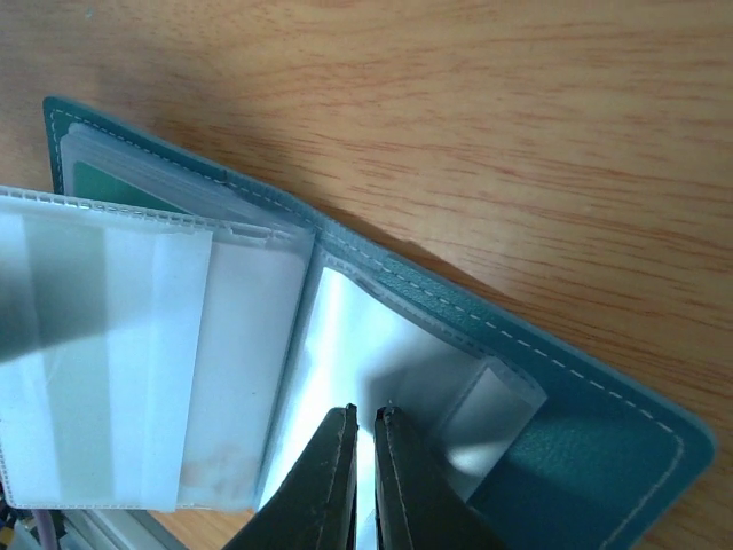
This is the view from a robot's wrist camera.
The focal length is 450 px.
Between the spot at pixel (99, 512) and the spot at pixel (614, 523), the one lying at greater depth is the spot at pixel (99, 512).
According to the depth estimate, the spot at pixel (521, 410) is 7 cm from the camera.
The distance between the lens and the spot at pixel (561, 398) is 7 cm.
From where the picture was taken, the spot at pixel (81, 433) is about 10 cm away.
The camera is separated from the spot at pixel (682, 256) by 6 cm.
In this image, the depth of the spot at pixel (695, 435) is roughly 6 cm.
